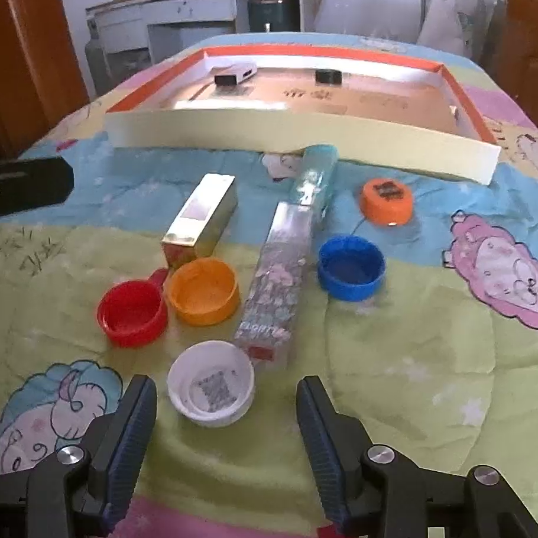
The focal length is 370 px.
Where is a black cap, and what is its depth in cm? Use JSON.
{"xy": [328, 75], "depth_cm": 32.7}
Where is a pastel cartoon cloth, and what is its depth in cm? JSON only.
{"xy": [502, 299], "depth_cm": 14.3}
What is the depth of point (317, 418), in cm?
9.4
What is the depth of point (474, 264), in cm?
15.9
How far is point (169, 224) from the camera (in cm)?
20.6
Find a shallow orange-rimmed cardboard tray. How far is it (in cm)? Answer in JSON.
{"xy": [295, 130], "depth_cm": 22.7}
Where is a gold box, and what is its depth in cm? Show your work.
Position in the image: (201, 219)
Opposite edges: (179, 210), (220, 235)
Size in the image = √((220 - 179)² + (235 - 210)²) = 48 px
Actual size ≈ 2.5 cm
Distance from the camera = focal length × actual size / size in the image = 370 × 2.5 / 48 = 19.3 cm
